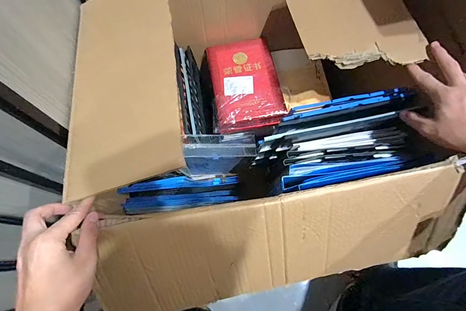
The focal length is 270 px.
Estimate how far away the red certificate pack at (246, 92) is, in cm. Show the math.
Endpoints: (236, 41), (252, 129)
Actual span ≈ 21.6 cm
Span in the image = sqrt((252 - 236)^2 + (129 - 41)^2) = 89 px
Depth = focal length * actual span / span in the image = 270 * 21.6 / 89 = 65.5 cm
